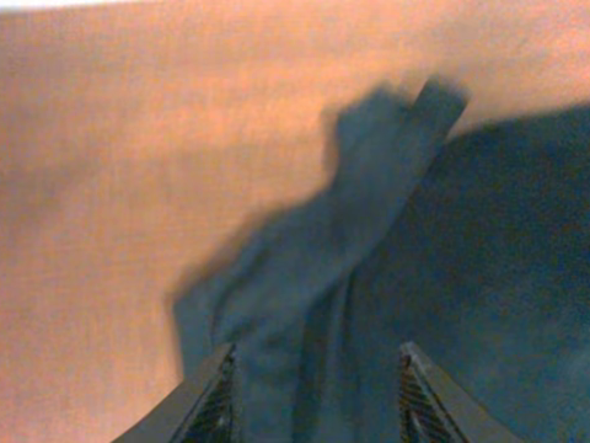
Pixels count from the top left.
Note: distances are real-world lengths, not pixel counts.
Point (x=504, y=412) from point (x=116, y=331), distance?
Approximately 27.3 cm
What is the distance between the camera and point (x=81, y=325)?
Approximately 28.0 cm
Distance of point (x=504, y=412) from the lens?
Approximately 26.6 cm
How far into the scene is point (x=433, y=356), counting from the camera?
Approximately 27.5 cm
